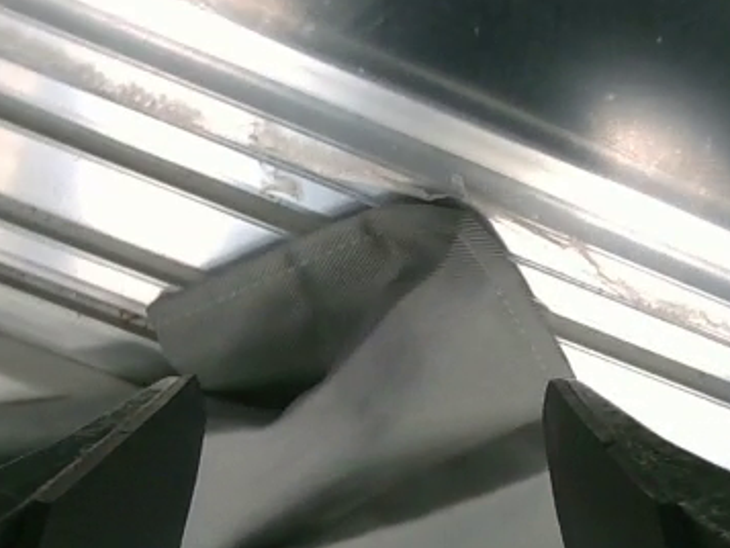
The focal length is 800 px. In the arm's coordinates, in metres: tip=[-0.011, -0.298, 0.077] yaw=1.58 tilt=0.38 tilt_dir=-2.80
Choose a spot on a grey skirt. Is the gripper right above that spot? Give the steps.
Grey skirt: at (356, 313)
Spot straight below the gripper: (411, 243)
Offset right in the image ~ -0.014 m
Offset up in the image ~ -0.021 m
Image right, in the arm's axes = (cos(yaw), sin(yaw)) = (cos(1.58), sin(1.58)) = (-0.009, 1.000)
Image up, in the arm's axes = (-sin(yaw), cos(yaw)) = (-1.000, -0.009)
Move = offset right * image right + offset up * image up = -0.014 * (-0.009, 1.000) + (-0.021) * (-1.000, -0.009) = (0.021, -0.014) m
Goal = tip + move = (-0.011, -0.298) + (0.021, -0.014) = (0.010, -0.312) m
Distance to move = sqrt(0.021**2 + (-0.014)**2) = 0.025 m
Lined up (within 0.02 m)? 0.025 >= 0.02, so no
